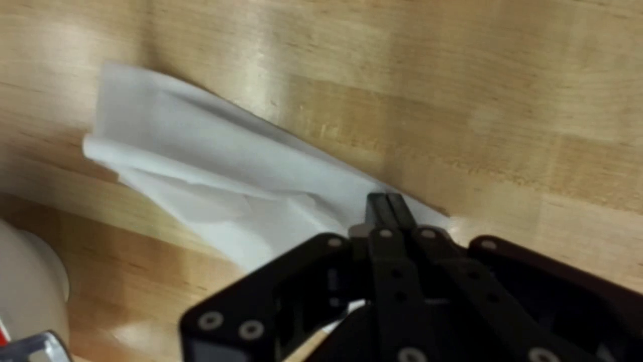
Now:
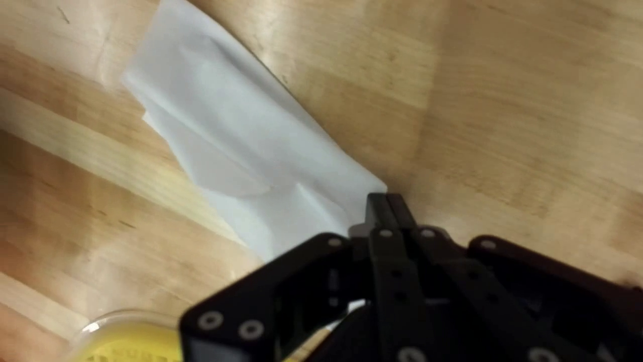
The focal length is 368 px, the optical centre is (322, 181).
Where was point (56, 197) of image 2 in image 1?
[147, 278]
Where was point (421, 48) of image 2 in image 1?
[561, 68]
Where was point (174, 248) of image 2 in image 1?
hidden
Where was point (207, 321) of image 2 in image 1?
on the gripper
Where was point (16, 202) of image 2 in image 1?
[102, 288]
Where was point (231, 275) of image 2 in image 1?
hidden
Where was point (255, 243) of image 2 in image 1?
hidden
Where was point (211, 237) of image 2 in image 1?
hidden
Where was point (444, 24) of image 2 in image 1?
[587, 40]
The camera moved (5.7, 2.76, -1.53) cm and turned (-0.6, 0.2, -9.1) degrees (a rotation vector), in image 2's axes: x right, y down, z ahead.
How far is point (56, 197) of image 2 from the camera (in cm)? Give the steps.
Match in image 1: (147, 278)
Lens distortion: small
With the camera's turn undone = (147, 278) rotated by (0.6, -0.2, 9.1) degrees = (133, 245)
Disparity in x = 133 - 56 = 77 px
Pixels from centre = 133 - 322 = -189 px
Depth = (focal length · move right - pixels from centre · move ahead) / disparity = (368 · 5.7 - (-189) · (-1.53)) / 77 = (2097.6 - 289.17) / 77 = 1808.43 / 77 = 23.5 cm
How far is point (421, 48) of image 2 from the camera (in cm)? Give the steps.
Match in image 1: (561, 68)
Lens distortion: small
With the camera's turn undone = (561, 68) rotated by (0.6, -0.2, 9.1) degrees = (575, 103)
Disparity in x = 575 - 421 = 154 px
Pixels from centre = 575 - 322 = 253 px
Depth = (focal length · move right - pixels from centre · move ahead) / disparity = (368 · 5.7 - 253 · (-1.53)) / 154 = (2097.6 - (-387.09)) / 154 = 2484.69 / 154 = 16.1 cm
